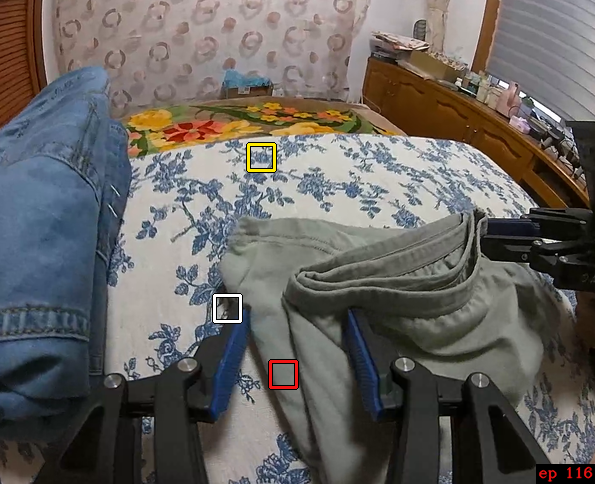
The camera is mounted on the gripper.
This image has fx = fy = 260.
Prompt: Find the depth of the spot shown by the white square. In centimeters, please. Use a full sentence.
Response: The image puts the spot shown by the white square at a depth of 13.7 cm.

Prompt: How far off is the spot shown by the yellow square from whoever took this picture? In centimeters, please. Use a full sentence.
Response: As far as I can tell, the spot shown by the yellow square is 24.4 cm from the camera.

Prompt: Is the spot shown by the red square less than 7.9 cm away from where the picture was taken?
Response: Nope

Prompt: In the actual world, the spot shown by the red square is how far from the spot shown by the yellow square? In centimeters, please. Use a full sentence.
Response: The distance of the spot shown by the red square from the spot shown by the yellow square is about 20.1 cm.

